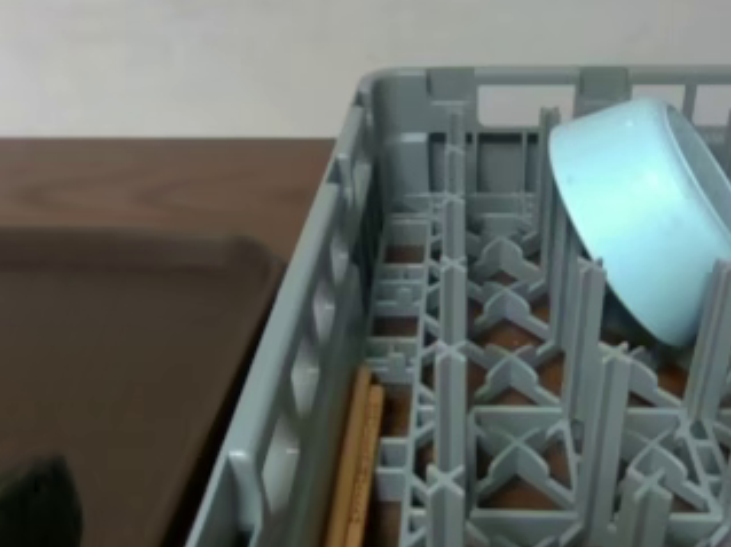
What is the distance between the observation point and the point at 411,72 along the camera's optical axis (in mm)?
448

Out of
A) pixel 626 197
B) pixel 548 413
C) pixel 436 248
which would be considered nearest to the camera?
pixel 626 197

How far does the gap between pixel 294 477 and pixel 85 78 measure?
498mm

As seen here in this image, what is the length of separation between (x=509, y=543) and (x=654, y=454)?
7.2 cm

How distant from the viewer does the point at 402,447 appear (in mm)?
312

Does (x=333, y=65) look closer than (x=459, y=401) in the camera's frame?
No

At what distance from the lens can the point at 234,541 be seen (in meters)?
0.195

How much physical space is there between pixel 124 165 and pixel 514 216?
32.0 centimetres

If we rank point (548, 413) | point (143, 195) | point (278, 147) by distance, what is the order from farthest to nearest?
point (278, 147), point (143, 195), point (548, 413)

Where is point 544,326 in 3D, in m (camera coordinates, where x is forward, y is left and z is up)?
(0.370, -0.090, -0.026)

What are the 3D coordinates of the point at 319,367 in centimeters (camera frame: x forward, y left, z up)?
(28.0, 1.6, -3.5)

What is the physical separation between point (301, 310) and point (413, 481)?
88 millimetres

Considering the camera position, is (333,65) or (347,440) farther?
(333,65)

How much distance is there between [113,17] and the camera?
599mm

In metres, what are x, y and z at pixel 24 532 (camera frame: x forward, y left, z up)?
(0.090, 0.039, -0.030)

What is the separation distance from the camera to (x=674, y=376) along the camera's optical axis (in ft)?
1.141

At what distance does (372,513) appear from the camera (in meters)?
0.298

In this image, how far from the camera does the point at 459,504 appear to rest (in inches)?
7.59

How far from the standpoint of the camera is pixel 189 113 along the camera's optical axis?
24.94 inches

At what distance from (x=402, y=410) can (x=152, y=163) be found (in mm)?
352

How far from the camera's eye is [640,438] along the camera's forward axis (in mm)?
293

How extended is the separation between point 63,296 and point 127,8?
0.871 feet

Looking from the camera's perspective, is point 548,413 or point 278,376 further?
point 548,413
